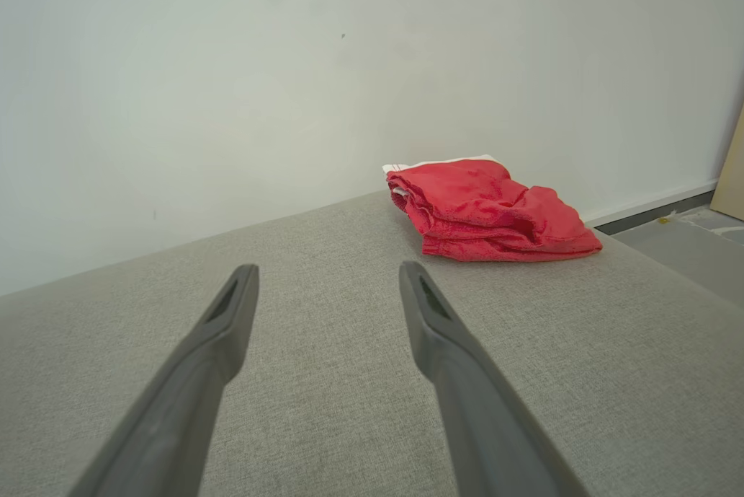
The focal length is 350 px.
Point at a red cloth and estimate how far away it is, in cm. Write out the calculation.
Location: (483, 218)
Edges: (402, 209), (576, 211)
Size in pixels = √((576 - 402)² + (211 - 209)²) = 174 px
Physical size ≈ 14.9 cm
Distance from the camera = focal length × physical size / size in pixels = 350 × 14.9 / 174 = 30.0 cm
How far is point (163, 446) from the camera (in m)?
0.059
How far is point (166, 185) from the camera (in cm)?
58.3
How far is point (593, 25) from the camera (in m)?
0.616
